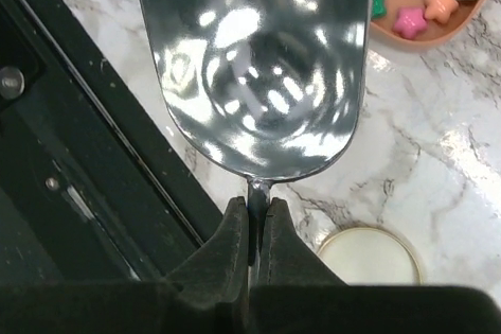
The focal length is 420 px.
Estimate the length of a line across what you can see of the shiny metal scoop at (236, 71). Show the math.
Real size ≈ 5.8 cm
Endpoints: (157, 71), (362, 71)
Apparent size = 362 - 157 = 205 px
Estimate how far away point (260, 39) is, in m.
0.12
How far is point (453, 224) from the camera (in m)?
0.32
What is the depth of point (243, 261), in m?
0.09
